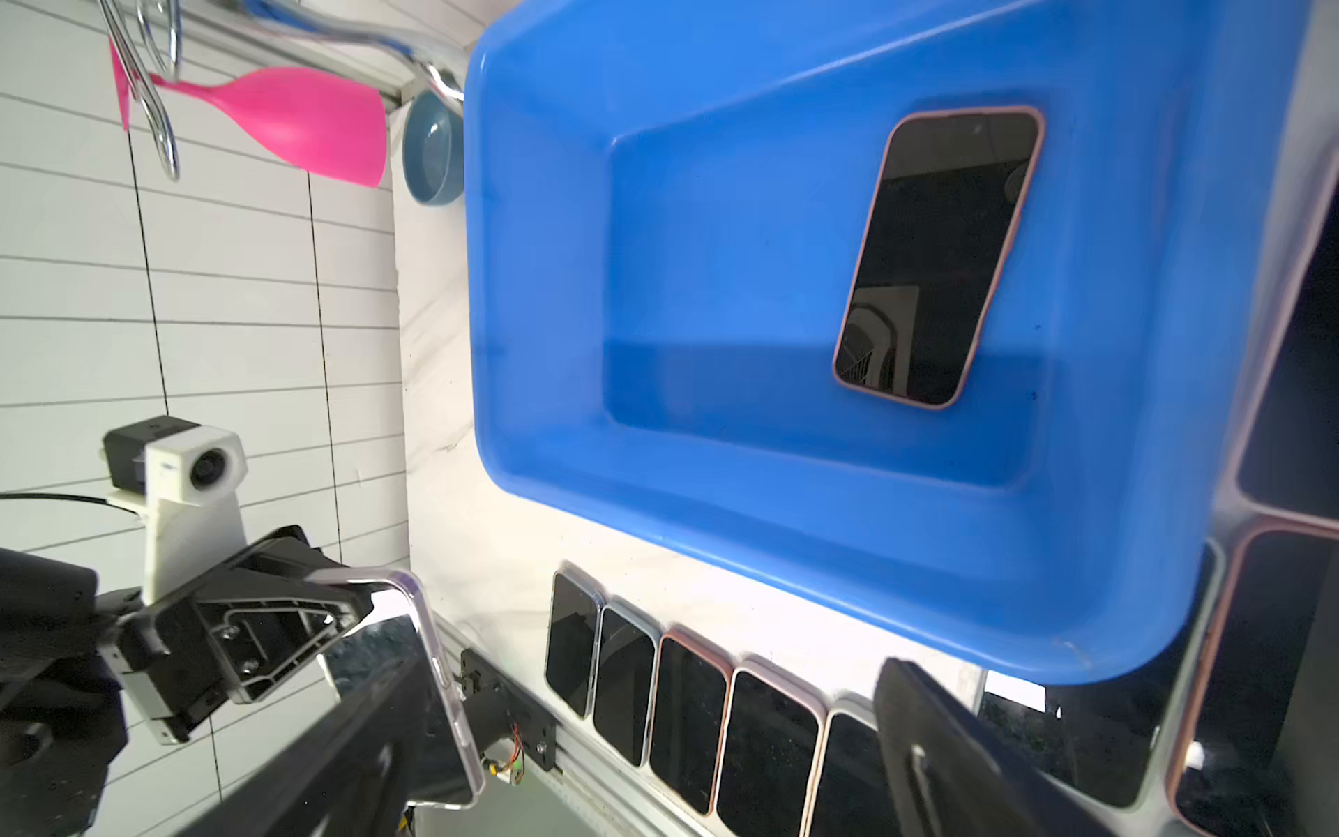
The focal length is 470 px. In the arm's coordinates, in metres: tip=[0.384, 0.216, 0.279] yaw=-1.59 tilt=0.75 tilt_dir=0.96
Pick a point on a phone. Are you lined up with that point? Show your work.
Phone: at (774, 716)
Spot straight below the gripper: (897, 488)
Gap right in the picture ≈ -0.085 m
Gap up in the picture ≈ -0.186 m
Picture right, in the arm's axes = (cos(yaw), sin(yaw)) = (cos(-1.59), sin(-1.59)) = (-0.019, -1.000)
Picture up, in the arm's axes = (-sin(yaw), cos(yaw)) = (1.000, -0.019)
Move = gap right × picture right + gap up × picture up = -0.085 × (-0.019, -1.000) + (-0.186) × (1.000, -0.019) = (-0.184, 0.089) m
Goal = tip + move = (0.384, 0.216) + (-0.184, 0.089) = (0.200, 0.305) m
Length of the move = √((-0.184)² + 0.089²) = 0.204 m
Lined up (within 0.02 m)? 0.204 ≥ 0.02, so no
